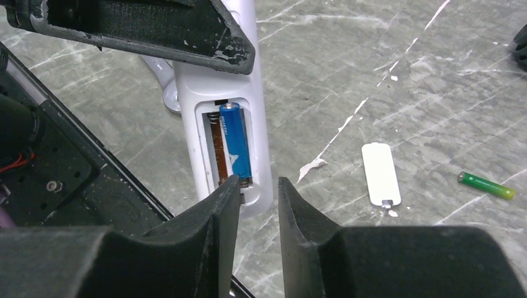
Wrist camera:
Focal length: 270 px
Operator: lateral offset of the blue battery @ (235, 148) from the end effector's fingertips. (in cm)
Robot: left: 1.1 cm
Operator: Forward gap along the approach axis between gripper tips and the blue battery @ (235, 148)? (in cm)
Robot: 0.9 cm
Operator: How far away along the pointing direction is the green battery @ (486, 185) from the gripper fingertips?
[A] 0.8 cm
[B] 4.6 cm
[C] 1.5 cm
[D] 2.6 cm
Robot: B
